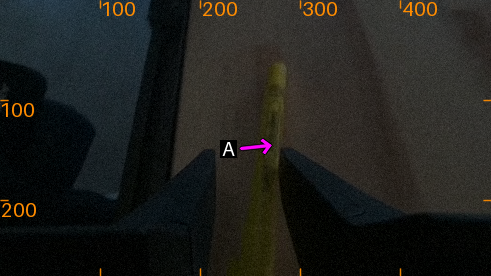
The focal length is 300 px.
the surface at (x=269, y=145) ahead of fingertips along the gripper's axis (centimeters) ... 0.9
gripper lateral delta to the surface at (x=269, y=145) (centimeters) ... right: 1.0
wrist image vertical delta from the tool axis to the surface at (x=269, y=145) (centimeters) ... up: 0.1
